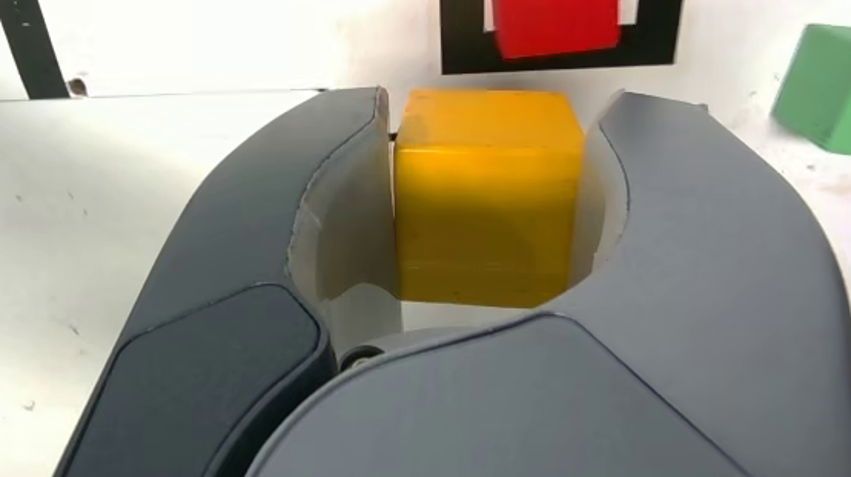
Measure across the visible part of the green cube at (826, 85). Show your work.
Physical size: about 4.9 cm
Endpoints: (826, 25), (826, 148)
Size in pixels = 148 - 25 = 123 px
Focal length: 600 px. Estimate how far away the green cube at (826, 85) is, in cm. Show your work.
Distance = focal length * physical size / size in pixels = 600 * 4.9 / 123 = 23.9 cm
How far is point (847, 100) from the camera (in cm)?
21.5
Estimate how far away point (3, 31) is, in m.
0.260
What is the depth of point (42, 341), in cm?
34.0
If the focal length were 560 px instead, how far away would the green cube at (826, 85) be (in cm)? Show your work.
Distance = focal length * physical size / size in pixels = 560 * 4.9 / 123 = 22.3 cm
